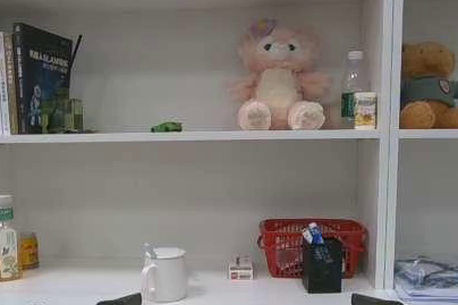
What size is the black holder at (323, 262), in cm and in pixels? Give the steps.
Physical size ≈ 10.4 cm
Opposite edges: (323, 245), (323, 293)
Apparent size = 293 − 245 = 48 px
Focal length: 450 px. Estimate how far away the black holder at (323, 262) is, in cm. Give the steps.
Depth = focal length × physical size / apparent size = 450 × 10.4 / 48 = 97.5 cm
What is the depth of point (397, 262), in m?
1.012
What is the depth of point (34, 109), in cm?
107.6
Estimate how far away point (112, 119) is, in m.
1.219
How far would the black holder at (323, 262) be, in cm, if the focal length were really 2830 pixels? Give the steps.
Depth = focal length × physical size / apparent size = 2830 × 10.4 / 48 = 613.2 cm
